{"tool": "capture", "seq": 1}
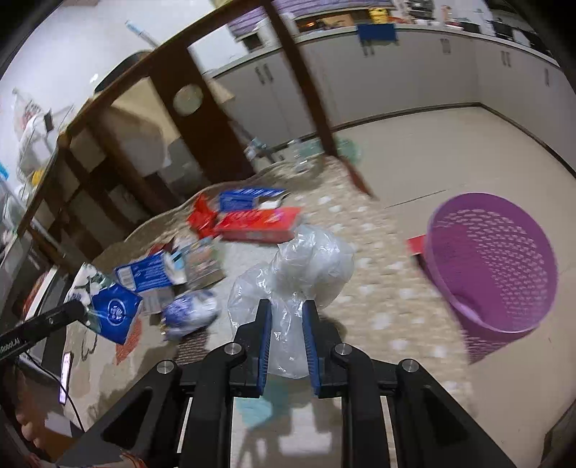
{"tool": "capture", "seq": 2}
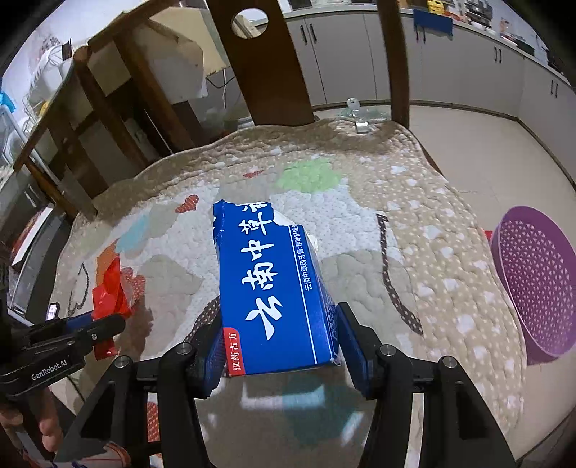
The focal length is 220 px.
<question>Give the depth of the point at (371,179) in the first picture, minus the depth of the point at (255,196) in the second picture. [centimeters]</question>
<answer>69 cm</answer>
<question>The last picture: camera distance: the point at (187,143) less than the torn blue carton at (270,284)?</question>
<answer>no</answer>
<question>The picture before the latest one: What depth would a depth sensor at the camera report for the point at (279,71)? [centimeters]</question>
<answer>109 cm</answer>
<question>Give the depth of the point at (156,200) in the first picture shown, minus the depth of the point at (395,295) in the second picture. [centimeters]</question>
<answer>24 cm</answer>
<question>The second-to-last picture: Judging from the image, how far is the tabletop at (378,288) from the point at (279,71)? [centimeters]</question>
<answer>148 cm</answer>
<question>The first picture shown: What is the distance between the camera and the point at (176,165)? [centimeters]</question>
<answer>143 cm</answer>
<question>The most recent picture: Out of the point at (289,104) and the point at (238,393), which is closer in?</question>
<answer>the point at (238,393)</answer>
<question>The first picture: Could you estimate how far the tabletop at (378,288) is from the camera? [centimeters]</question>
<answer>19 cm</answer>
